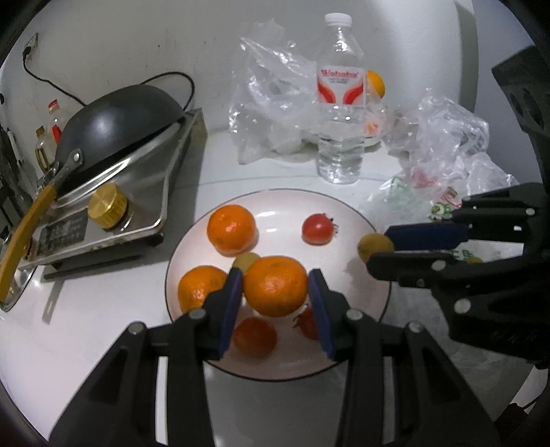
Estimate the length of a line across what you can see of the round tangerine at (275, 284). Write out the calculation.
Physical span ≈ 3.6 cm
Opposite edges: (275, 255), (275, 317)
Span in pixels = 317 - 255 = 62 px
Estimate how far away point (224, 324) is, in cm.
7.5
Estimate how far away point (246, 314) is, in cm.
14.8
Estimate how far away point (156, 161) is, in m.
0.213
